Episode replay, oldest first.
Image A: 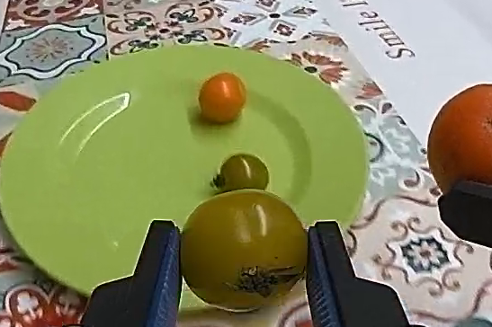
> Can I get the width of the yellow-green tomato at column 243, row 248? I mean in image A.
1.1 inches.
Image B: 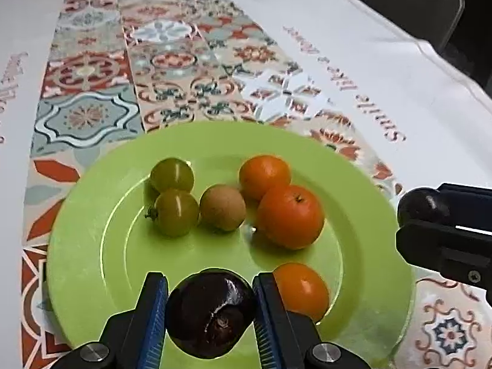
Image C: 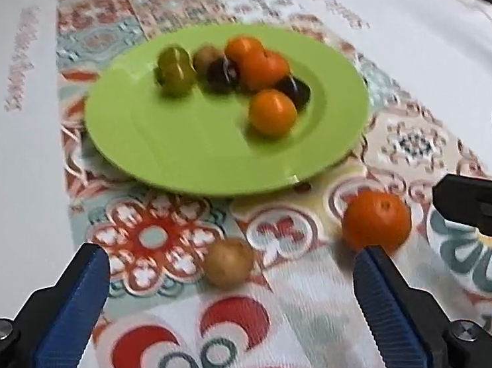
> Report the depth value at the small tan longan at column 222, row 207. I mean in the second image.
8.6 inches.
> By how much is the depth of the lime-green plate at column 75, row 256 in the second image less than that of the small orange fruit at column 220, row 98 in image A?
6.0 inches.
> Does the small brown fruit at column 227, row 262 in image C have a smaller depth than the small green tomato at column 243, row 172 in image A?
Yep.
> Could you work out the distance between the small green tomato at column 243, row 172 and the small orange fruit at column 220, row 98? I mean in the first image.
2.7 inches.
